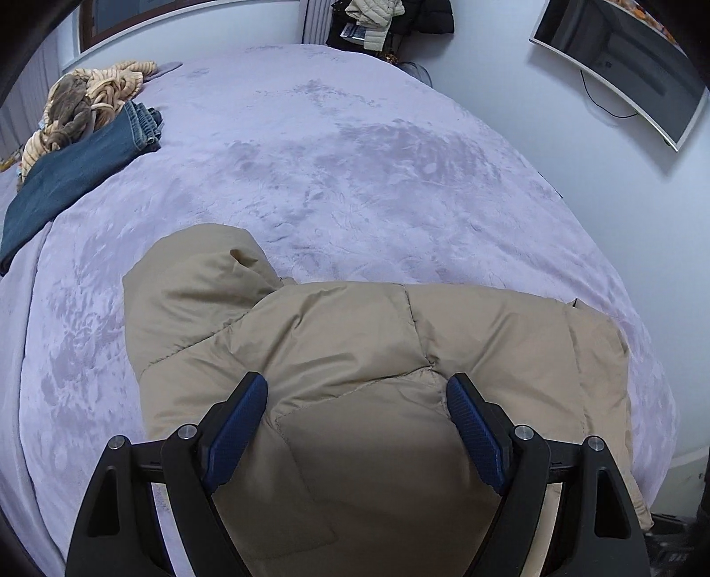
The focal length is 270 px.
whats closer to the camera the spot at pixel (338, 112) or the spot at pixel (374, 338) the spot at pixel (374, 338)
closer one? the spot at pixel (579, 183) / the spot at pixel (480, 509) the spot at pixel (480, 509)
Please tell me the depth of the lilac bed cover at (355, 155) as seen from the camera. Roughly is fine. ~13 inches
